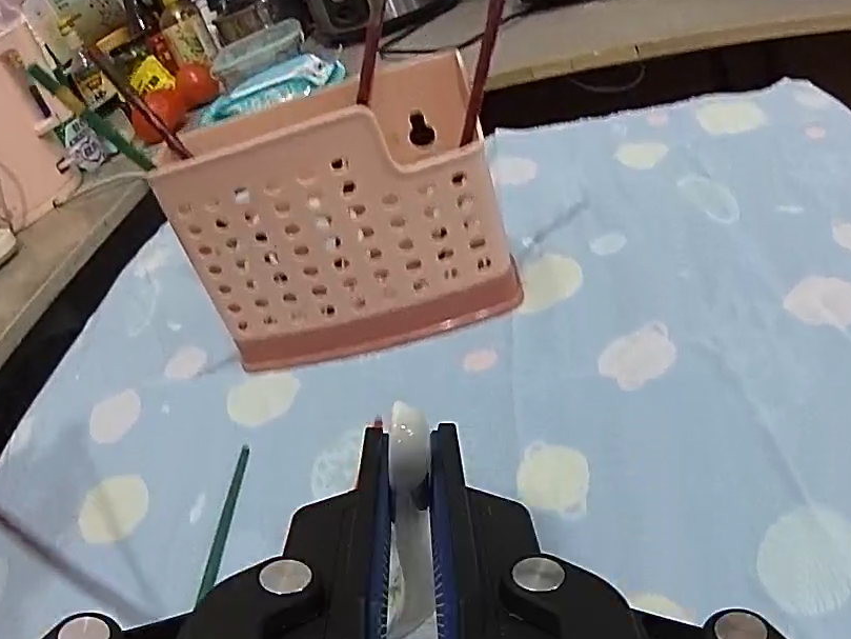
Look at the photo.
Tell me how far it is between the spotted blue cloth at (767, 385) and the pink perforated utensil holder at (335, 228).
A) 23.8 cm B) 14.3 cm
=> A
Range to the spotted blue cloth at (767, 385)?
A) 27.5 cm B) 15.6 cm C) 48.7 cm
=> A
Is the width of the pink perforated utensil holder at (335, 228) above 10 cm?
A) Yes B) No
=> A
